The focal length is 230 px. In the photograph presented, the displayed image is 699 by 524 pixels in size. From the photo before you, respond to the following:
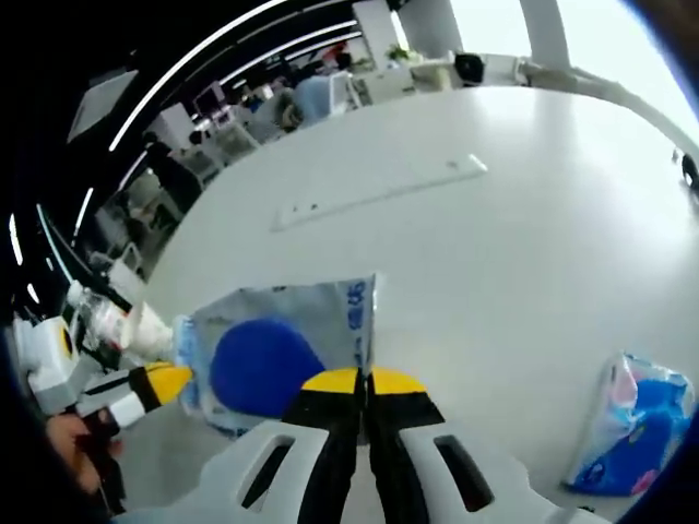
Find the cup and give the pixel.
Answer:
(140, 324)

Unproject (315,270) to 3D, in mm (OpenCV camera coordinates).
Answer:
(-46, 4, 231)

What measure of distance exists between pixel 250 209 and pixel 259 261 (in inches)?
6.68

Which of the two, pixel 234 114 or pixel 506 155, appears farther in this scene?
pixel 234 114

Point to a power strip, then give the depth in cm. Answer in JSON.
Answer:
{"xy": [377, 191], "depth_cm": 28.4}

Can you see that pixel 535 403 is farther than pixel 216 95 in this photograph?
No

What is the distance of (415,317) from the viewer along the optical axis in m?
0.17

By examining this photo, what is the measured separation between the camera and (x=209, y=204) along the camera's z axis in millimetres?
527

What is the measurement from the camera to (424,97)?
1.831 ft

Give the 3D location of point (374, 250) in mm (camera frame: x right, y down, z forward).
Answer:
(13, -15, 223)

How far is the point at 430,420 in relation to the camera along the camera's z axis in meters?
0.06

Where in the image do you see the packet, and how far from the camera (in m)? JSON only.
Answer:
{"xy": [273, 349], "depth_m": 0.144}

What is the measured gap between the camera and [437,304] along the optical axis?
168 millimetres

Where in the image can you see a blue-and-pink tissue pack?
(634,428)

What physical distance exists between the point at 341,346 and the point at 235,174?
0.72 m

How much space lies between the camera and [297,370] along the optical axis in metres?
0.13

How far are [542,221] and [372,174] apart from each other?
0.23m

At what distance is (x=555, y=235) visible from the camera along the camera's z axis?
163 millimetres

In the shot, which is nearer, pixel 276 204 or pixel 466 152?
pixel 466 152

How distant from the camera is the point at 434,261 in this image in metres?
0.19

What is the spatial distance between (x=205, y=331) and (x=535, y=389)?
268 millimetres
